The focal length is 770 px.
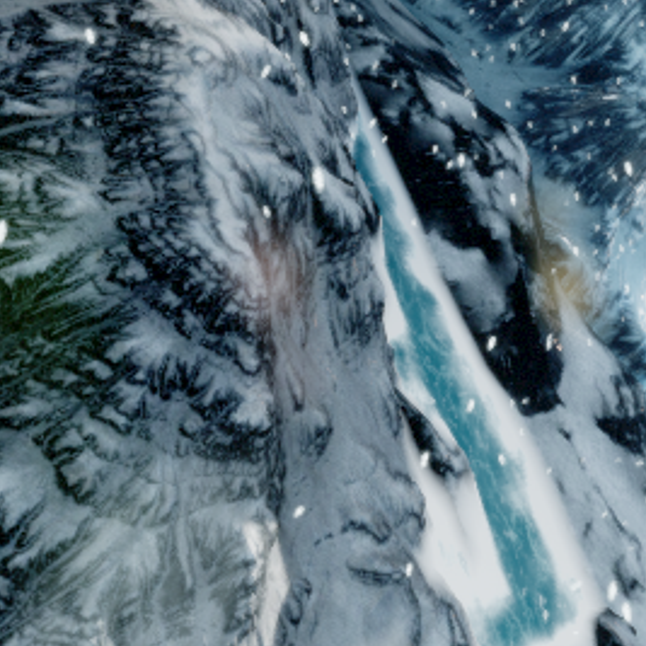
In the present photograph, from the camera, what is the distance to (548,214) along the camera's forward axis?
14484 mm

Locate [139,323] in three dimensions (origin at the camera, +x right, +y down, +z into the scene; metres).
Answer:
(-0.93, -0.01, 4.29)

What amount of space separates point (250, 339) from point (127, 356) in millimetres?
758

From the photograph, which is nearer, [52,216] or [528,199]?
[52,216]

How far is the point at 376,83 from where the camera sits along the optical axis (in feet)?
37.6

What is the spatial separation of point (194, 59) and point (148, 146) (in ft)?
2.86

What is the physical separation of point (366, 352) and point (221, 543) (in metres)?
3.03

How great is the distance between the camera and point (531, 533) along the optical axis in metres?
9.24

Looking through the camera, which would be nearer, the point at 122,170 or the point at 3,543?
the point at 3,543

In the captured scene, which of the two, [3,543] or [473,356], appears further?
[473,356]

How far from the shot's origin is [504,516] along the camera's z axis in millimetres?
9068

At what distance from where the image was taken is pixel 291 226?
577 cm

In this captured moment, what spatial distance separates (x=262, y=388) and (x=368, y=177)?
249 inches

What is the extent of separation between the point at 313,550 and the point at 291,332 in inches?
62.5

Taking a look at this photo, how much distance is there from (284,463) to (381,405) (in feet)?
6.50

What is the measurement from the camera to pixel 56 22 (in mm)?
4991

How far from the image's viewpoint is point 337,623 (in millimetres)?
5803

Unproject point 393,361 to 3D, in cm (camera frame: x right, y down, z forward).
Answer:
(79, 40, 825)

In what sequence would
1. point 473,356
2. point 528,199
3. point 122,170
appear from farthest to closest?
1. point 528,199
2. point 473,356
3. point 122,170

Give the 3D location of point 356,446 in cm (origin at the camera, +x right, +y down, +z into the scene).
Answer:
(32, 102, 659)

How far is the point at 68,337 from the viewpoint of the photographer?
412 cm

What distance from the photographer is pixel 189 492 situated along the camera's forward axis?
445cm

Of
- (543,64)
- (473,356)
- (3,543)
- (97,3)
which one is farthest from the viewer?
(543,64)
